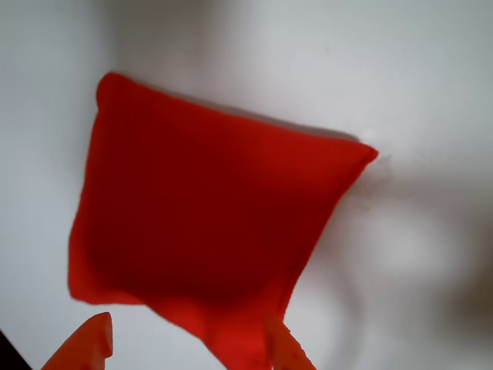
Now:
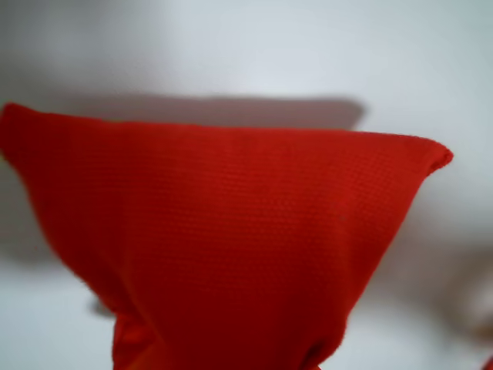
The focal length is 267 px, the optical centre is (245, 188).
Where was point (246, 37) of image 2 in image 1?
[434, 73]
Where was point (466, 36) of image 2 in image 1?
out of view
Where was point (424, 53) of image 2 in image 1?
out of view
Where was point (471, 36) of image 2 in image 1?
out of view
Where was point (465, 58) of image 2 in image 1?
out of view
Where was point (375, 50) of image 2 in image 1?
out of view
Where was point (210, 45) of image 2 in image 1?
[402, 78]
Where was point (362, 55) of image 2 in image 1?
out of view
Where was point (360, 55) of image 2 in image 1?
out of view
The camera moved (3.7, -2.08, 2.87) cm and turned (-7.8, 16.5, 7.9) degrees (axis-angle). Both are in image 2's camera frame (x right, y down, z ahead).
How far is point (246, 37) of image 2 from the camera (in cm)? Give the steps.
In image 1: (434, 73)
Lens distortion: small
With the camera's turn undone = (434, 73) rotated by (7.8, -16.5, -7.9) degrees = (327, 28)
Disparity in x = 327 - 246 = 81 px
Pixels from centre = 327 - 245 = 82 px
Depth = (focal length · move right - pixels from centre · move ahead) / disparity = (267 · 3.7 - 82 · 2.87) / 81 = (987.9 - 235.34) / 81 = 752.56 / 81 = 9.3 cm
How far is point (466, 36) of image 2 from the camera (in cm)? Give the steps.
In image 1: out of view, so can't triangulate
Estimated depth ≈ 11.4 cm
